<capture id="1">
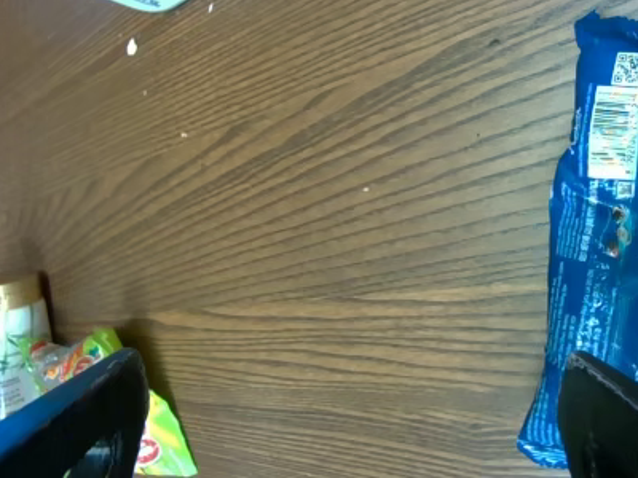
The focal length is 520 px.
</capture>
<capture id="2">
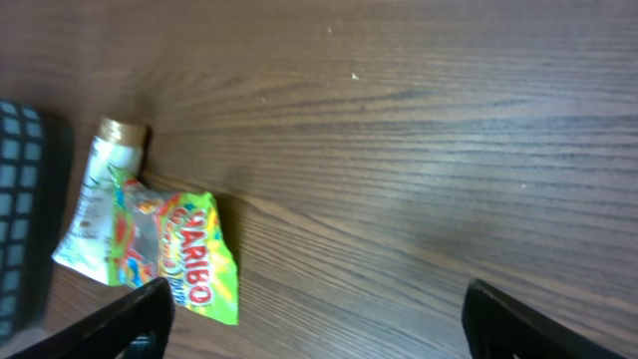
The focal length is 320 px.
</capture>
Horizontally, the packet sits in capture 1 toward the right.
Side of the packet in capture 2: left.
